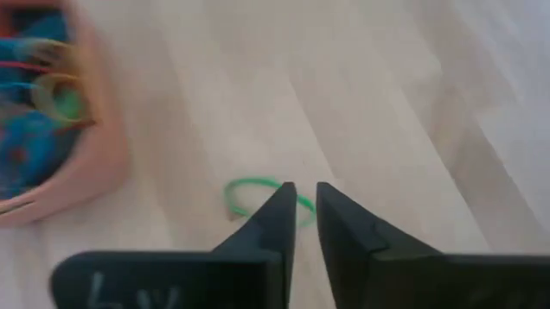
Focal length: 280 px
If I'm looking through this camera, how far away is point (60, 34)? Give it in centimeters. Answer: Somewhere near 22.7 centimeters.
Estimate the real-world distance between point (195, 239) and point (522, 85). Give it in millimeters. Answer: It's about 331 millimeters.
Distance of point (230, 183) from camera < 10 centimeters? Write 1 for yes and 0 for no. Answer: 0
